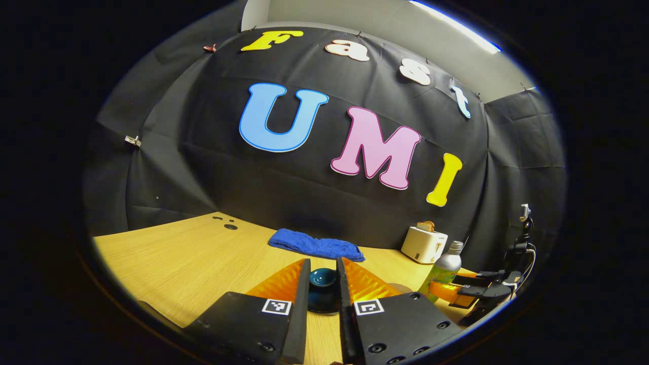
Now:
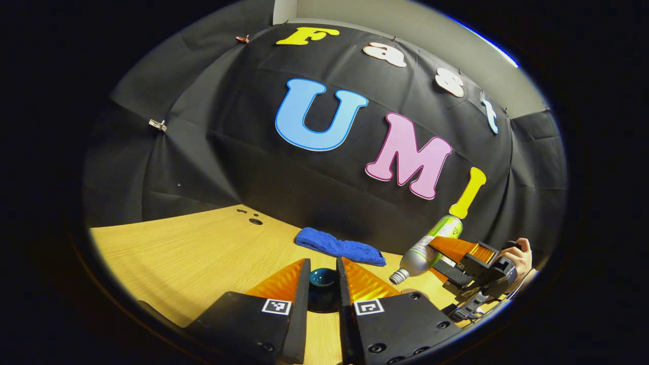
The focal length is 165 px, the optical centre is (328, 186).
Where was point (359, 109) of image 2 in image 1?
[320, 106]
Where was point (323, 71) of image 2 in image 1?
[284, 73]
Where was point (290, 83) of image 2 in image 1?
[252, 88]
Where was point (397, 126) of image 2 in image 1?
[360, 119]
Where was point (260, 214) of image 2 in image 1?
[236, 220]
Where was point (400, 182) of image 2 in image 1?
[369, 175]
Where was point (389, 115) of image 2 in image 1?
[351, 109]
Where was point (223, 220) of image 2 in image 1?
[200, 226]
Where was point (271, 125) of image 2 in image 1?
[236, 131]
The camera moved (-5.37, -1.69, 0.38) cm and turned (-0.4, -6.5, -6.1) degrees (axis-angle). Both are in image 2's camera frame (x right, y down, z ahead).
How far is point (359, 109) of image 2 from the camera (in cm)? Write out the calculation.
Match in image 1: (320, 106)
Lens distortion: too large to triangulate
Depth ~ 61.6 cm
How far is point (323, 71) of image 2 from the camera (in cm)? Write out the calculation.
Match in image 1: (284, 73)
Lens distortion: too large to triangulate
Depth ~ 58.6 cm
